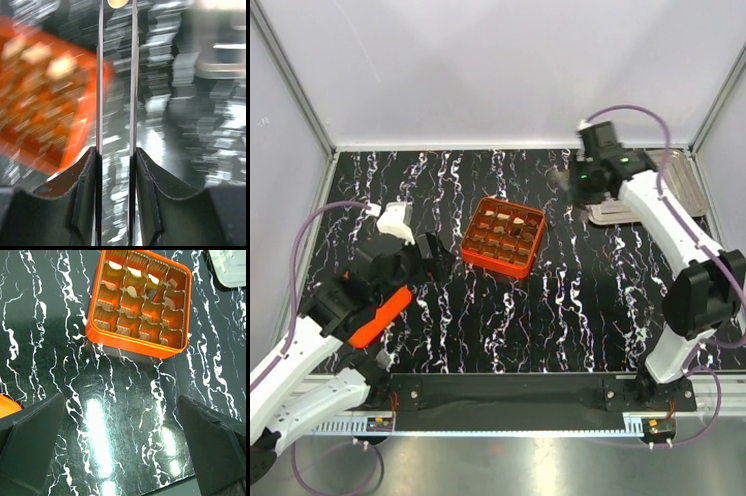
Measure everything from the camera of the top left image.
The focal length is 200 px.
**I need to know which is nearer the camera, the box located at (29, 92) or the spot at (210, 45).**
Going with the spot at (210, 45).

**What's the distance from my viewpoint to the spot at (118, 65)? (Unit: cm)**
Maybe 31.7cm.

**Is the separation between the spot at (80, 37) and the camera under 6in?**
nope

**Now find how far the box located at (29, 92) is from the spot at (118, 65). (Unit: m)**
Around 0.157m, point to point.

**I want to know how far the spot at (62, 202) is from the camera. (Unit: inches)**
It's roughly 2.0in from the lens.

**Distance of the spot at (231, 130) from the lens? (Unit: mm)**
Approximately 314mm.

